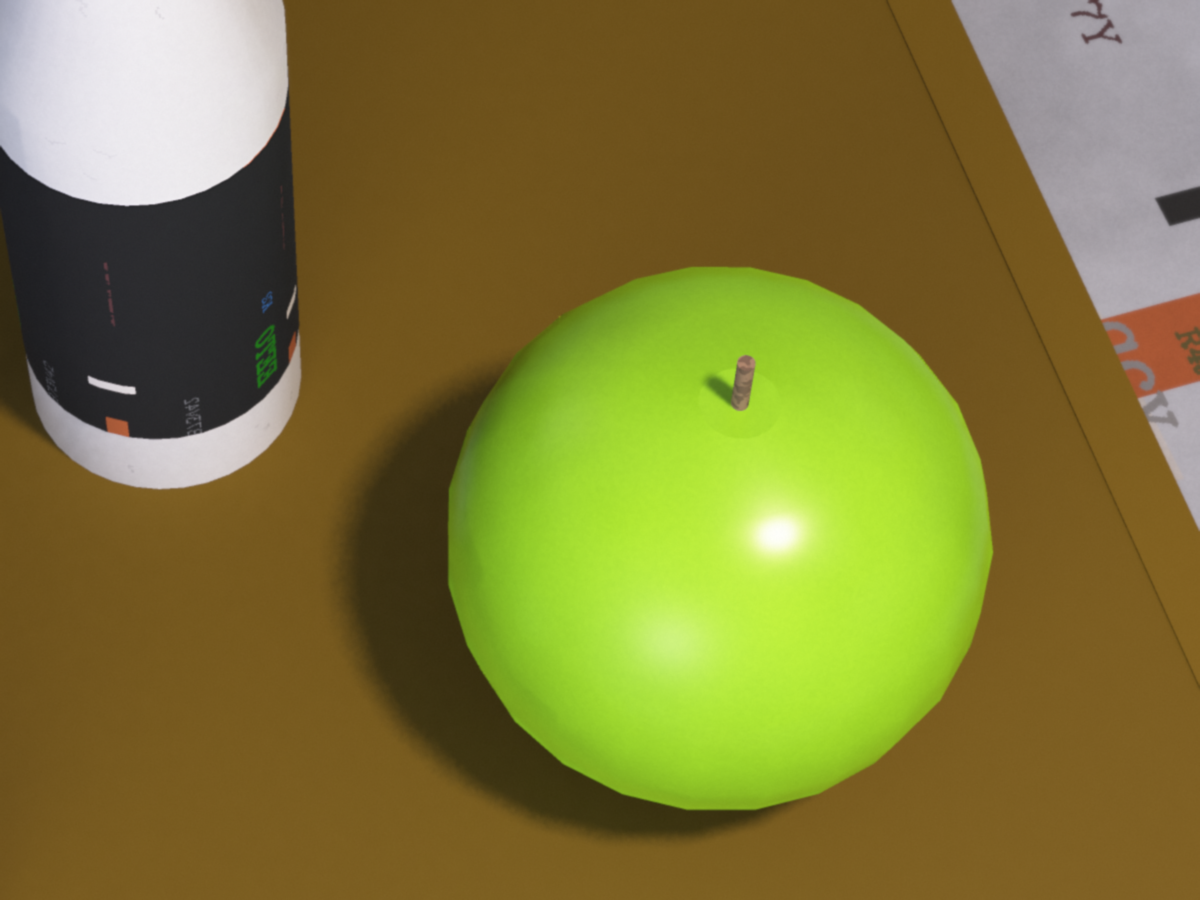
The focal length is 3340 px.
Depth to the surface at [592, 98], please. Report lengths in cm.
about 57.8 cm
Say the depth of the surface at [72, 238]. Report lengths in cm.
about 47.7 cm
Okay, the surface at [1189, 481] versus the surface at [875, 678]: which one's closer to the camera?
the surface at [875, 678]
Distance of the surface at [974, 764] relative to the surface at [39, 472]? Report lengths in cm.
about 15.5 cm
